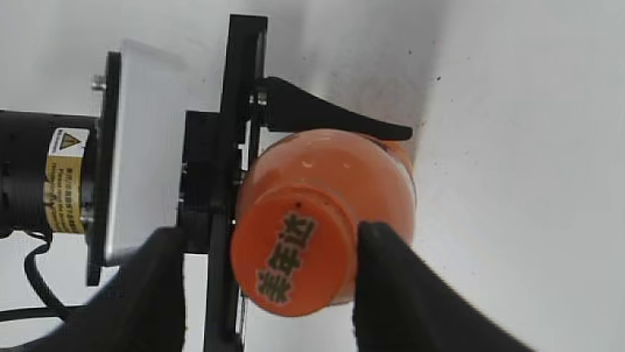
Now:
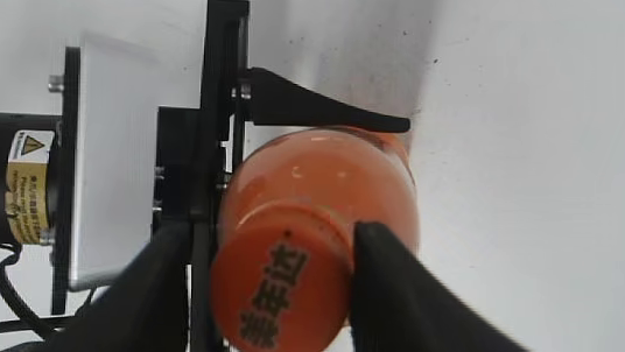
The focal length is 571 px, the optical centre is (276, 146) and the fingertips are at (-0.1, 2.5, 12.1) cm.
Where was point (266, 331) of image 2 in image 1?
[280, 287]
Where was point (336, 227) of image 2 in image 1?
[340, 206]
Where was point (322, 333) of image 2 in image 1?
[328, 289]
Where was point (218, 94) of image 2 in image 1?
[237, 100]
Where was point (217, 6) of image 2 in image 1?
[238, 21]
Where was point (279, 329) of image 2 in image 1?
[291, 285]
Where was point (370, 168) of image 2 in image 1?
[372, 162]
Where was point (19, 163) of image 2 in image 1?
[57, 157]
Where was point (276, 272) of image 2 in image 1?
[288, 236]
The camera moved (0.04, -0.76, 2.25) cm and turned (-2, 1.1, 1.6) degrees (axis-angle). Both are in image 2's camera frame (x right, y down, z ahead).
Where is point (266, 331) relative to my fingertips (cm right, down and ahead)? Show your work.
Same point in image 1: (280, 287)
Lens distortion: small
Without the rotation = (280, 287) rotated by (2, -1.1, -1.6) degrees = (273, 266)
Parallax in y = 266 - 331 = -65 px
Pixels from centre = 266 - 146 = 120 px
Depth = (focal length × move down - pixels from centre × move ahead) / parallax = (571 × (-0.76) - 120 × 2.25) / (-65) = (-433.96 - 270) / (-65) = -703.96 / (-65) = 10.8 cm
Right of the camera = (x - centre x) × depth / focal length = (266 - 276) × 10.8 / 571 = -0.2 cm
Down from the camera = (y - centre y) × depth / focal length = (331 - 146) × 10.8 / 571 = 3.5 cm
From the fingertips = (right, down, depth) - fingertips = (-0.2, 3.5, 10.8) - (-0.1, 2.5, 12.1) = (-0.1, 1.0, -1.3) cm
Would closing now pinch that exact spot? yes
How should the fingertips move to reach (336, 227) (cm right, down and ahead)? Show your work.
Same point in image 1: (340, 206)
Lens distortion: small
Without the rotation = (340, 206) rotated by (2, -1.1, -1.6) degrees = (330, 184)
Parallax in y = 184 - 227 = -43 px
Pixels from centre = 184 - 146 = 38 px
Depth = (focal length × move down - pixels from centre × move ahead) / parallax = (571 × (-0.76) - 38 × 2.25) / (-43) = (-433.96 - 85.5) / (-43) = -519.46 / (-43) = 12.1 cm
Right of the camera = (x - centre x) × depth / focal length = (336 - 276) × 12.1 / 571 = 1.3 cm
Down from the camera = (y - centre y) × depth / focal length = (227 - 146) × 12.1 / 571 = 1.7 cm
From the fingertips = (right, down, depth) - fingertips = (1.3, 1.7, 12.1) - (-0.1, 2.5, 12.1) = (1.4, -0.8, 0.0) cm
Would closing now pinch that exact spot? yes
